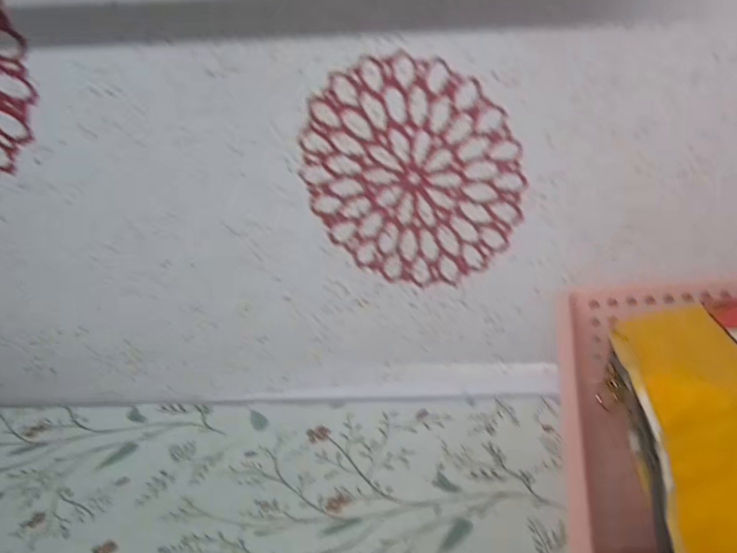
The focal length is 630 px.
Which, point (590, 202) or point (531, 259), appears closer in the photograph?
point (590, 202)

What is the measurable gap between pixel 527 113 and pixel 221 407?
0.342 meters

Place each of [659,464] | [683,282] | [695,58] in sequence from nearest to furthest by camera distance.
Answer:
[659,464]
[695,58]
[683,282]

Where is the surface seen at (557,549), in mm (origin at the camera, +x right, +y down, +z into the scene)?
(116, 159, 368)

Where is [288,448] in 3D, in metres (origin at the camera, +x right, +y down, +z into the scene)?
(-0.056, 0.123, 0.514)

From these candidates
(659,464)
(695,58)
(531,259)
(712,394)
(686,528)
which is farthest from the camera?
(531,259)

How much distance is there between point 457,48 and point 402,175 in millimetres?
98

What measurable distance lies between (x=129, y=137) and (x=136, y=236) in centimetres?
7.7

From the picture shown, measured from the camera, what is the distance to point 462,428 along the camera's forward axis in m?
0.484

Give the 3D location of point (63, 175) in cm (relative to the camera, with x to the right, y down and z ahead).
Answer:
(-21.8, -7.0, 57.3)

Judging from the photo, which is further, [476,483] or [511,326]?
[511,326]

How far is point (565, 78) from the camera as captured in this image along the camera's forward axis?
1.389 ft

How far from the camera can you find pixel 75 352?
65.1cm

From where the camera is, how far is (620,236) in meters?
0.459

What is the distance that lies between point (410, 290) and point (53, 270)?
0.295 meters

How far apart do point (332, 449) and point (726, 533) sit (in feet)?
1.025

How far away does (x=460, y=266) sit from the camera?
1.675 ft

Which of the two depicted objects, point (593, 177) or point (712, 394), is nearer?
point (712, 394)

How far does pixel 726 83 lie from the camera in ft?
1.275

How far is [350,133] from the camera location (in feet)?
1.610

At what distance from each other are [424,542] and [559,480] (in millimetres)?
99

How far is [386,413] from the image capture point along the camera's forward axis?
0.520 metres

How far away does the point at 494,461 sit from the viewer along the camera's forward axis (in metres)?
0.447
